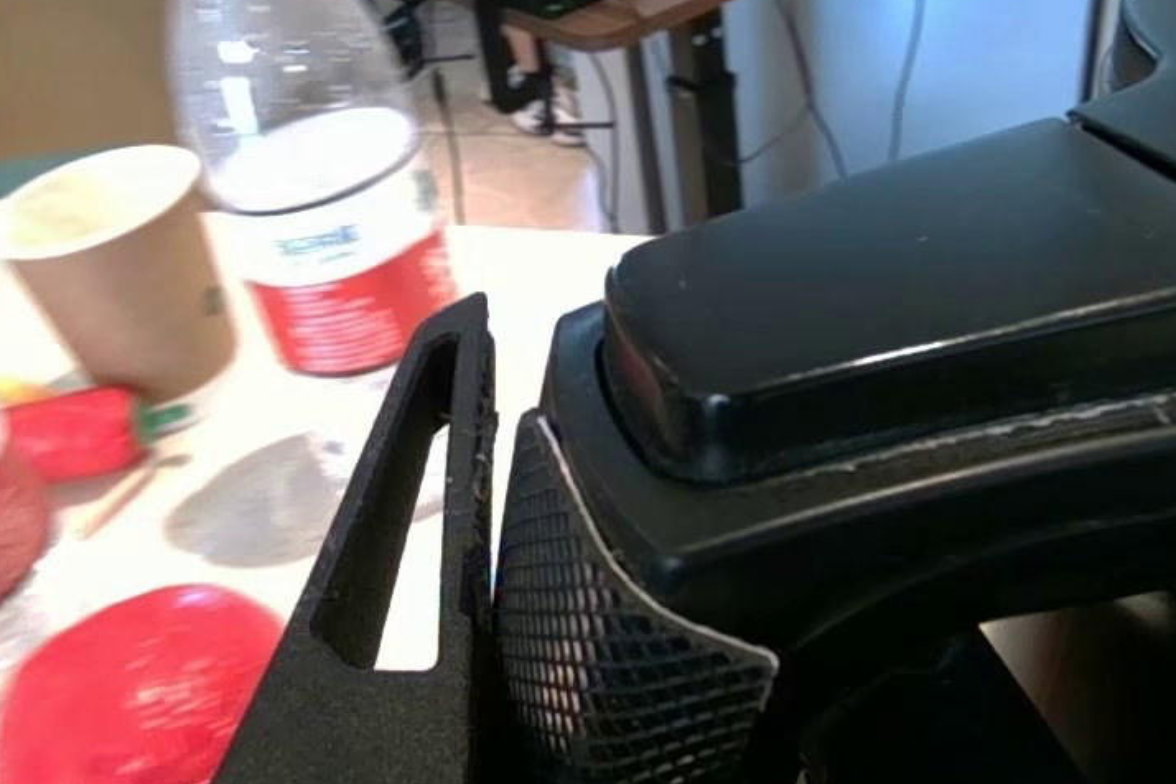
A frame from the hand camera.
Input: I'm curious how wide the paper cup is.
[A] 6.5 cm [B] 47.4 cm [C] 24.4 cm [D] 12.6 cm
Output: A
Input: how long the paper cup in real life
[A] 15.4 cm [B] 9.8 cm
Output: B
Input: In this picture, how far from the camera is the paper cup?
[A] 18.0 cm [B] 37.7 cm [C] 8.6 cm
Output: B
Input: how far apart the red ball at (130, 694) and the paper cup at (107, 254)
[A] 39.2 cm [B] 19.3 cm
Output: B
